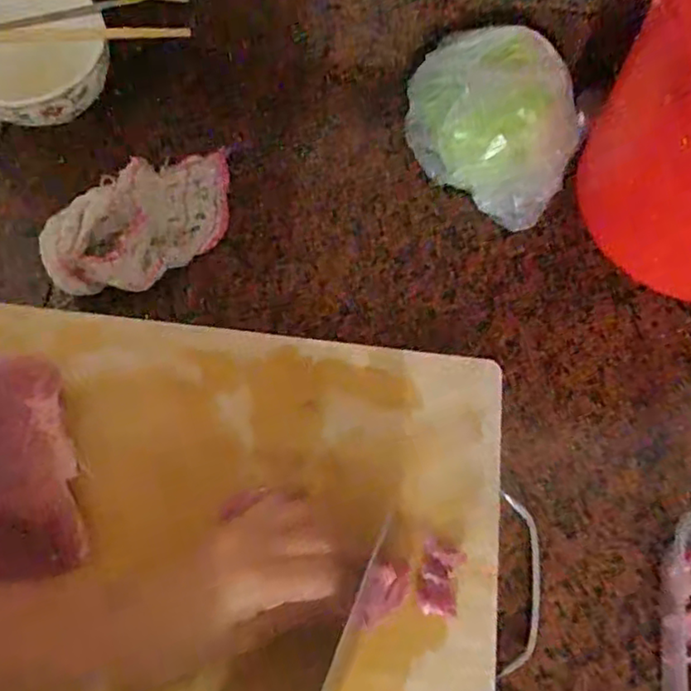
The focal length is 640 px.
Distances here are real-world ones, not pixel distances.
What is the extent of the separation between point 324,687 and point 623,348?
0.996 ft

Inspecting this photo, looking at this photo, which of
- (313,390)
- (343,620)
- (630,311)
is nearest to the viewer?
(343,620)

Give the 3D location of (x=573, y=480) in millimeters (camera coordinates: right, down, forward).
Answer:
(153, 91, 426)

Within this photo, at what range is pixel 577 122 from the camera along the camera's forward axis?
1.551ft

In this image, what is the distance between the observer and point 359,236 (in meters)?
0.493

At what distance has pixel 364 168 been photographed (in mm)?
514

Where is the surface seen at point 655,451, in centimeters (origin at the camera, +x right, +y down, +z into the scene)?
(21.1, 7.2, 43.3)

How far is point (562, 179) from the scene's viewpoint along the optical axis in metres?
0.490

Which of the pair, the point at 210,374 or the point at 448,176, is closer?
the point at 210,374

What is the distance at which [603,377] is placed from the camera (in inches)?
17.84

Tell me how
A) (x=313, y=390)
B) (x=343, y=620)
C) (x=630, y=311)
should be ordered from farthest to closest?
1. (x=630, y=311)
2. (x=313, y=390)
3. (x=343, y=620)

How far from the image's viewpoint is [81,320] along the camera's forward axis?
1.427 ft

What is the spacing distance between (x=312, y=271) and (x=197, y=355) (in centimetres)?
11.1

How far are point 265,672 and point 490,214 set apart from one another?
351 millimetres

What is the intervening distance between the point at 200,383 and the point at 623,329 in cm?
30.5

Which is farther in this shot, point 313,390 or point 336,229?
point 336,229

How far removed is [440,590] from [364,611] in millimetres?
47

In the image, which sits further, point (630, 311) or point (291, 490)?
point (630, 311)

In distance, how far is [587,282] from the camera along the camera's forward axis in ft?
1.568

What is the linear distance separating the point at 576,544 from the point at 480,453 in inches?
3.38

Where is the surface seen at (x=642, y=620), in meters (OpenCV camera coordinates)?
(0.184, 0.171, 0.395)

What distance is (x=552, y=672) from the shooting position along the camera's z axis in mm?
386

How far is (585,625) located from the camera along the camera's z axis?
1.300 ft
